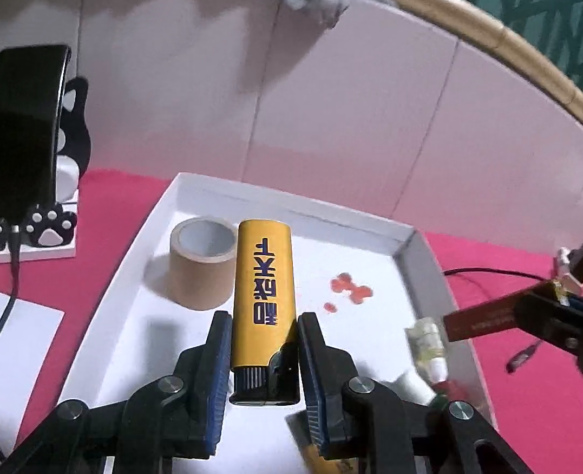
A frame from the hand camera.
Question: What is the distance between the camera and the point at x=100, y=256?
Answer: 24.3 cm.

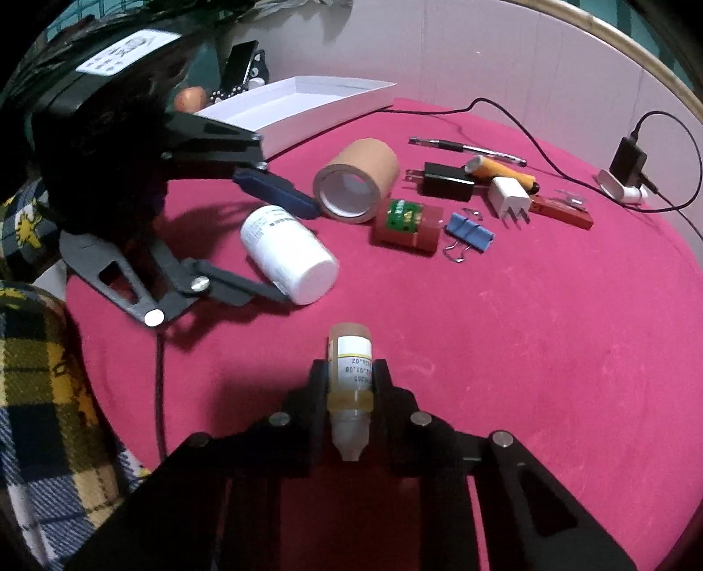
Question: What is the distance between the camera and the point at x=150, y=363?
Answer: 13.5 cm.

